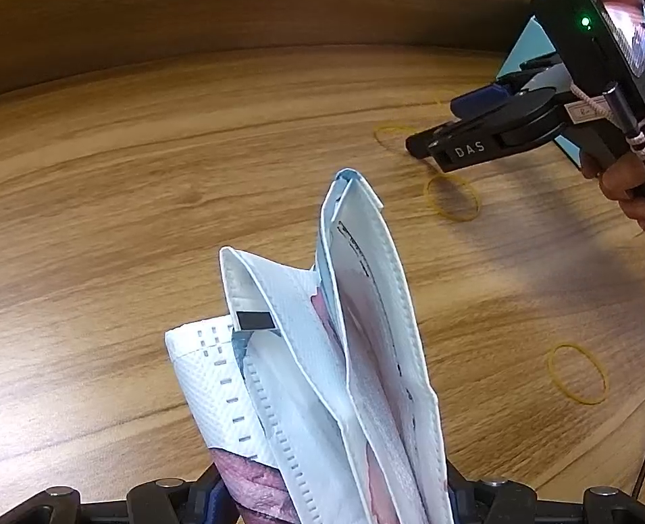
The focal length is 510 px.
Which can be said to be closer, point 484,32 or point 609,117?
point 609,117

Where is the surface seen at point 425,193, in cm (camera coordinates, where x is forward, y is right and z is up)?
(34.9, 7.1, 4.9)

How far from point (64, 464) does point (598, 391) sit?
310mm

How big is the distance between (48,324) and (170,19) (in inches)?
9.72

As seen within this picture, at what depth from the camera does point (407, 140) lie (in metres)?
0.365

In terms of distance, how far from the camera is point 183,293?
250 millimetres

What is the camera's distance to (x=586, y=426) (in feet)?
0.890

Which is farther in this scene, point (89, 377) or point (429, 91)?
point (429, 91)

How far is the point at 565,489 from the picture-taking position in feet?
0.790

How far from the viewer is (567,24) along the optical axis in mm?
210

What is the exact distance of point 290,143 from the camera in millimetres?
340

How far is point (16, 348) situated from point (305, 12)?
34.2 centimetres

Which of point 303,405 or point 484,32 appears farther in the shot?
point 484,32

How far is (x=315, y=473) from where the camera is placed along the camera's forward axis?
9.6 cm

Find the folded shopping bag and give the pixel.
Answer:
(353,380)

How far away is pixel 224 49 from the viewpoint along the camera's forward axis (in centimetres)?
39.1

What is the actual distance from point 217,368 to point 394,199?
24.9cm

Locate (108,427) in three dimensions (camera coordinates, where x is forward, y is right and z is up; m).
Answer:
(0.199, -0.094, -0.069)
